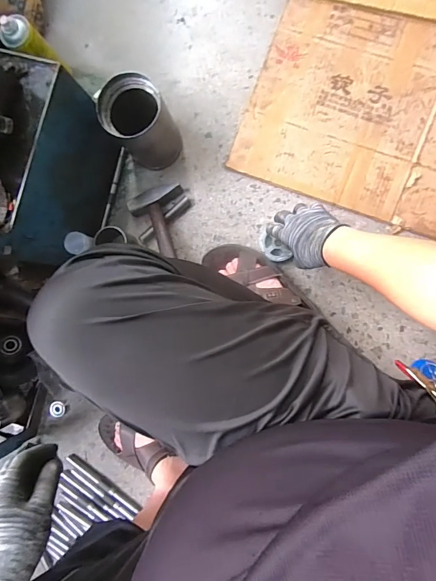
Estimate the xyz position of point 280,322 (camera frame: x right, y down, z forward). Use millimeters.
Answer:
(69, 36, 402)

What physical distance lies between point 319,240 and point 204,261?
26.7 cm

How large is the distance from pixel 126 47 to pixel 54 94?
0.352 m

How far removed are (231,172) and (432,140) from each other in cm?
41.1

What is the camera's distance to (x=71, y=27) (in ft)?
2.760

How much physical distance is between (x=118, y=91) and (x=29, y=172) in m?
0.231

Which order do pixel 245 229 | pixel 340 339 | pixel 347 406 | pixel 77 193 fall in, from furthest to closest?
pixel 245 229 → pixel 77 193 → pixel 340 339 → pixel 347 406

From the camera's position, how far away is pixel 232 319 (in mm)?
380

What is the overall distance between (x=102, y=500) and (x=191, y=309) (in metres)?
0.675

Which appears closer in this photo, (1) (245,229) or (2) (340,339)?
(2) (340,339)

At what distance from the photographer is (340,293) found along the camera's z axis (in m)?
0.759

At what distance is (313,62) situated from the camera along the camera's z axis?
0.762m

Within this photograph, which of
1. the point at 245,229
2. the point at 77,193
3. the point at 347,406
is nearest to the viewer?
the point at 347,406

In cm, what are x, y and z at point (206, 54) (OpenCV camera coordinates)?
(-2.7, -52.8, 80.8)

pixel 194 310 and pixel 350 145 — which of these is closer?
pixel 194 310

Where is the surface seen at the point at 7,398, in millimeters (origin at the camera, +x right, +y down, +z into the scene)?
(-457, 234, 781)

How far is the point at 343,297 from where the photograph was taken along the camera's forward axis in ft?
2.492

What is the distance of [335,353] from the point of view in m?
0.395

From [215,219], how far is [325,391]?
529 mm

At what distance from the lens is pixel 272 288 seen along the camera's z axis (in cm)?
71.8

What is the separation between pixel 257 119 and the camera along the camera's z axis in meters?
0.779

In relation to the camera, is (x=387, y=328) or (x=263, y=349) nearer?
(x=263, y=349)

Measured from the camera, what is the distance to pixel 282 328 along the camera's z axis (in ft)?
1.297
